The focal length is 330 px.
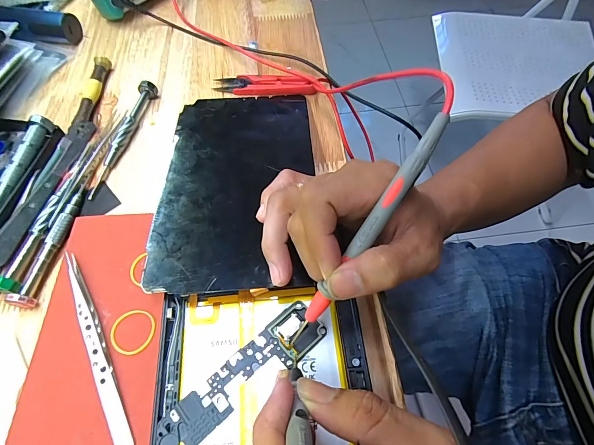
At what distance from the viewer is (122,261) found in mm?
241

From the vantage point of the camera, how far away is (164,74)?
1.177 ft

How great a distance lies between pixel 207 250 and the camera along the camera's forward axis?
0.739ft

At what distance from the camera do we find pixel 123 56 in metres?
0.371

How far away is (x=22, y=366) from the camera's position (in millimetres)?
211

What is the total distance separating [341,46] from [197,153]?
1.513m

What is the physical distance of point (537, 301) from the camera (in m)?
0.361

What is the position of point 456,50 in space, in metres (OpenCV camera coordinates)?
(0.401, -0.433, 0.844)

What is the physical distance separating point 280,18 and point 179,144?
224 millimetres

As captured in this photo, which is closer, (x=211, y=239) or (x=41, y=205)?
(x=211, y=239)

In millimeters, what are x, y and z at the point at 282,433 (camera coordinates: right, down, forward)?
(-6, 81, 127)

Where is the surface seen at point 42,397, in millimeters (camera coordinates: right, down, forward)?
(-153, 105, 200)

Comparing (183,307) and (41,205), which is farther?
(41,205)

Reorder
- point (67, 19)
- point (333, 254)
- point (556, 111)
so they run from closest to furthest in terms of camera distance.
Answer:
point (333, 254)
point (556, 111)
point (67, 19)

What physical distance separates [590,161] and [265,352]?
0.318 meters

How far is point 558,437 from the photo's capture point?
30.9 centimetres

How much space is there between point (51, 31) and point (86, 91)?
99mm

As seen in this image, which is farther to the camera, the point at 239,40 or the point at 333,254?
the point at 239,40

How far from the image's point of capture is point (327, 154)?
0.971 feet

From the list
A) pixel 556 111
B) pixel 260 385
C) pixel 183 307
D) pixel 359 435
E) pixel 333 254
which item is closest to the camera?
pixel 359 435

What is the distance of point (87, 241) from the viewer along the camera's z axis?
24.9cm

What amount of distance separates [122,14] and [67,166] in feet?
0.712

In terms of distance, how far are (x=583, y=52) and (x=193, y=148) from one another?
104.9 cm
